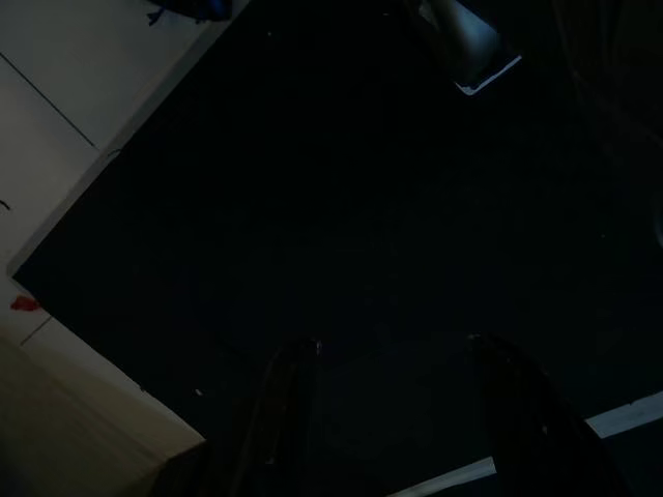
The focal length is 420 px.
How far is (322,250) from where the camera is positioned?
0.29 meters

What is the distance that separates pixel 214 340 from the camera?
34.1 cm

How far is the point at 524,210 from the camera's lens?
25.7 centimetres

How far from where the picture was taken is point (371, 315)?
1.004 ft

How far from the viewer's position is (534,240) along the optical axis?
265mm

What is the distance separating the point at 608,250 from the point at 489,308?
0.08 metres

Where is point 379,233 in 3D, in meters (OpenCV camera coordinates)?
(0.029, -0.009, 0.278)

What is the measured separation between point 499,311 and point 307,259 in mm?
137

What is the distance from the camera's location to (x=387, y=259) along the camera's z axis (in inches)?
11.24

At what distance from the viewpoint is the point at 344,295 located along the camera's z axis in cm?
30.3

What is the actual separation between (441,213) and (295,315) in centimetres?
13.0

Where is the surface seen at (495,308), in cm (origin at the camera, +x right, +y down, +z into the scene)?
(10.9, 4.1, 28.8)

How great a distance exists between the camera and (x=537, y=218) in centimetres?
25.8

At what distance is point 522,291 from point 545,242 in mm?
36

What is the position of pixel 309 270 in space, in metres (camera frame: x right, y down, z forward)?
(-0.018, 0.017, 0.298)

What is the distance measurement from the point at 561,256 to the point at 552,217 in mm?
27

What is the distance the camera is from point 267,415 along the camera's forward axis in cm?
7.1

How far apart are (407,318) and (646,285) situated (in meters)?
0.15
